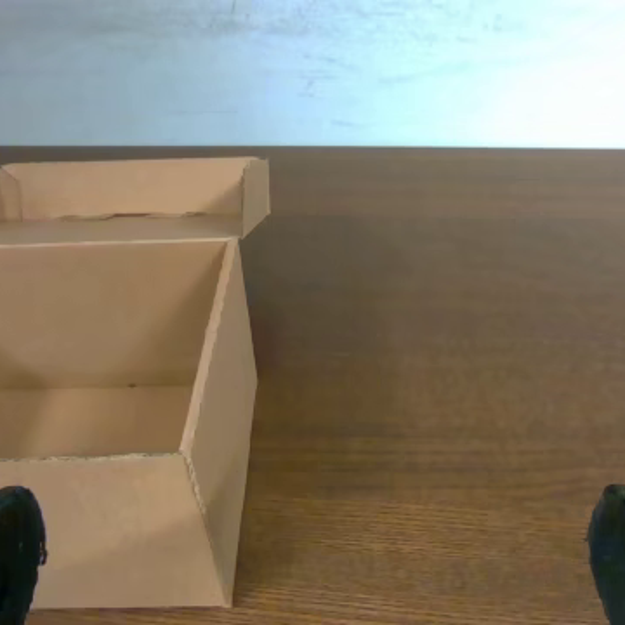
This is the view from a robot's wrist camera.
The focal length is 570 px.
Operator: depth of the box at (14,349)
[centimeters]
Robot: 32.1 centimeters
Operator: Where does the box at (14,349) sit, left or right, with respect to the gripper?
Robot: left
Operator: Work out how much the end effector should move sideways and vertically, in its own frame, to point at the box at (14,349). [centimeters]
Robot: left 17.6 centimeters, down 8.7 centimeters
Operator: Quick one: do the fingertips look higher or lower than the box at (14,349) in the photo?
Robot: lower
